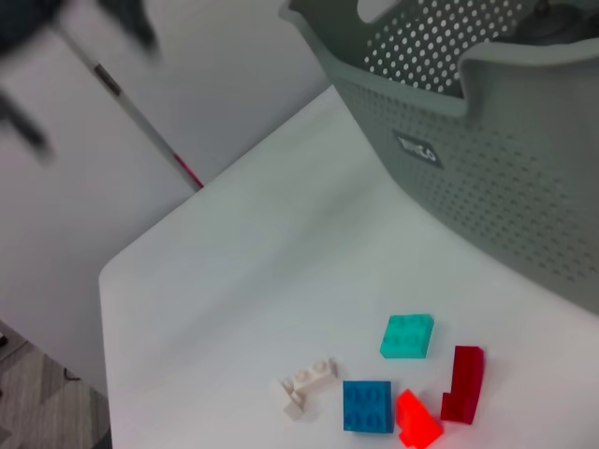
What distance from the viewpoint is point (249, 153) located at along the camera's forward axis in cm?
80.3

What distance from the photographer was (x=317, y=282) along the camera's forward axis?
1.650ft

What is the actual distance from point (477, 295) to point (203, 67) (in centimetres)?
51.6

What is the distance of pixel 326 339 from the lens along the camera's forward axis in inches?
17.59

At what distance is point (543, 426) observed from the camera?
30.5cm

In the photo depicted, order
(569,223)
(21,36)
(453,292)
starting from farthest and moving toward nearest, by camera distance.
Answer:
(21,36) > (453,292) > (569,223)

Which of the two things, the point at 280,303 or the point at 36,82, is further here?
the point at 36,82

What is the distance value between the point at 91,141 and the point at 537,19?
1.826ft

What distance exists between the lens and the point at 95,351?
3.008 ft

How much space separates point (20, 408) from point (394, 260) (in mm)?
2273

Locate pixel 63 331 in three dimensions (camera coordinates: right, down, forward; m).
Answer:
(-0.373, 0.160, 0.884)

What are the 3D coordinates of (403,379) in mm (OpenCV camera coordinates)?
(66, 100, 377)

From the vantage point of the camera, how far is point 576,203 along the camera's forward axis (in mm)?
253

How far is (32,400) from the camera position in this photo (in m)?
2.251

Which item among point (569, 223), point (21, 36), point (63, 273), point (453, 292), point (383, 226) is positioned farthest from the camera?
point (63, 273)

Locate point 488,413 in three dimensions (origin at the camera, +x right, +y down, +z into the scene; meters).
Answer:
(0.105, 0.107, 0.328)

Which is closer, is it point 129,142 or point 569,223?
point 569,223

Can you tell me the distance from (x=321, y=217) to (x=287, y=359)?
0.170m

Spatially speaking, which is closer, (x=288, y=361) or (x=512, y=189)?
(x=512, y=189)

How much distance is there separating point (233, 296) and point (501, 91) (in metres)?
0.386

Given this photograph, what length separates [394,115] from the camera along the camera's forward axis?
36.3cm

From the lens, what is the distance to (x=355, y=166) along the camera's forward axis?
609 millimetres

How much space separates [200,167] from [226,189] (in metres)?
0.089
